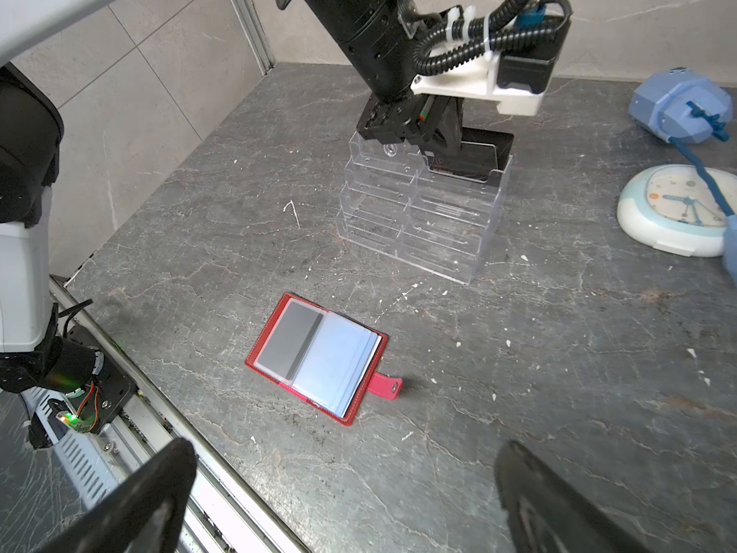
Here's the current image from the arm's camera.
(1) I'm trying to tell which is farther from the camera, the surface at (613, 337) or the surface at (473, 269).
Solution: The surface at (473, 269).
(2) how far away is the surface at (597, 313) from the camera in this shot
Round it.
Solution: ~0.34 m.
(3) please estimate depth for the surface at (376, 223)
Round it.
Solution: ~0.46 m.
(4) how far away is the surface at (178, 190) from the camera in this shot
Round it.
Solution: ~0.63 m.
